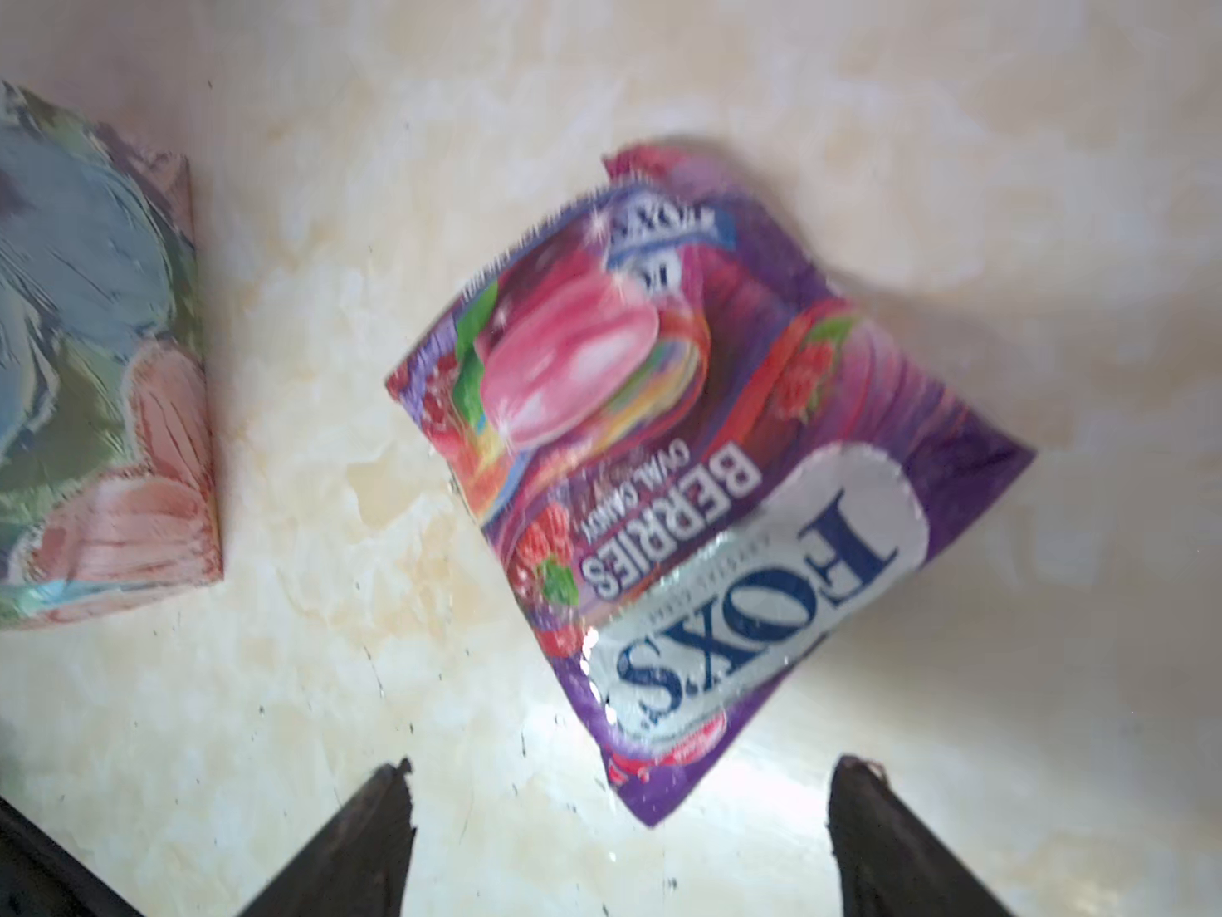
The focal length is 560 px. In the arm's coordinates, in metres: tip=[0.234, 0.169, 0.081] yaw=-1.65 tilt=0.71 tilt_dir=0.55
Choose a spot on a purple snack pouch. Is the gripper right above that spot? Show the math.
Purple snack pouch: pixel (708, 454)
Spot straight below the gripper: (704, 703)
Error right in the picture ≈ 0.008 m
Error up in the picture ≈ 0.057 m
Picture right, in the arm's axes = (cos(yaw), sin(yaw)) = (cos(-1.65), sin(-1.65)) = (-0.079, -0.997)
Picture up, in the arm's axes = (-sin(yaw), cos(yaw)) = (0.997, -0.079)
Move = error right × picture right + error up × picture up = 0.008 × (-0.079, -0.997) + 0.057 × (0.997, -0.079) = (0.056, -0.012) m
Target = tip + move = (0.234, 0.169) + (0.056, -0.012) = (0.290, 0.157) m
Length of the move = √(0.056² + (-0.012)²) = 0.057 m
Lined up (within 0.02 m)? 0.057 ≥ 0.02, so no
